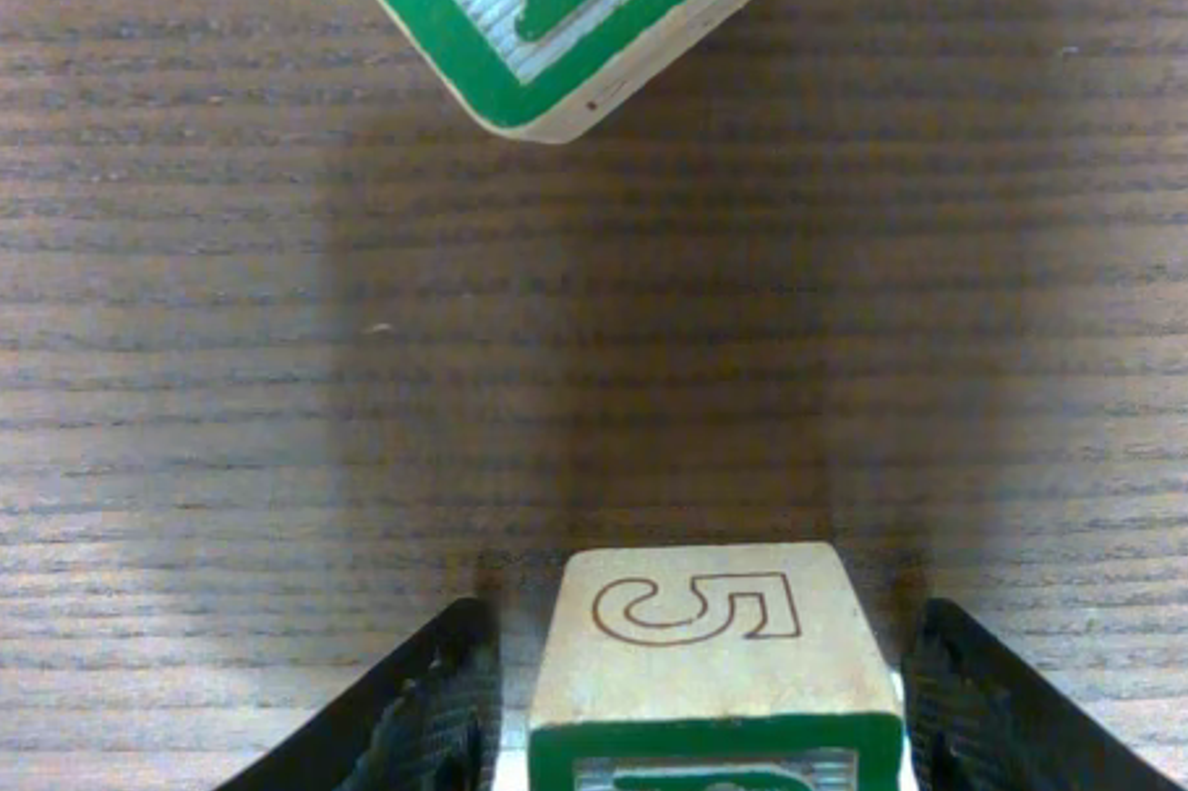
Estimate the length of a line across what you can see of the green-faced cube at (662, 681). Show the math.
True span ≈ 2.9 cm
Opposite edges: (539, 681), (891, 681)
Span in pixels = 891 − 539 = 352 px
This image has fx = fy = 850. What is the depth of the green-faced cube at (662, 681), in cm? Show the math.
Depth = focal length × true span ÷ span in pixels = 850 × 2.9 ÷ 352 = 7.0 cm
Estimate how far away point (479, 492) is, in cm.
9.3
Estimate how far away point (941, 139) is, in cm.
8.6
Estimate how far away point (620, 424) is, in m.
0.092
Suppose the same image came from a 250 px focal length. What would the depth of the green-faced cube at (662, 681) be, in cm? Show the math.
Depth = focal length × true span ÷ span in pixels = 250 × 2.9 ÷ 352 = 2.1 cm
